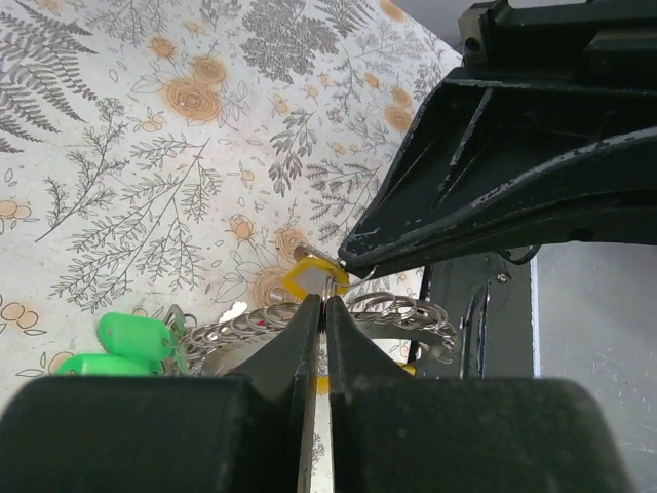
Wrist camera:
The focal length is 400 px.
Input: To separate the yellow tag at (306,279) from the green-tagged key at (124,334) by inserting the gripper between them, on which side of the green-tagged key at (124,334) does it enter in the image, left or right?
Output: right
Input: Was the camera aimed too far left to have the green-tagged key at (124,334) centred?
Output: no
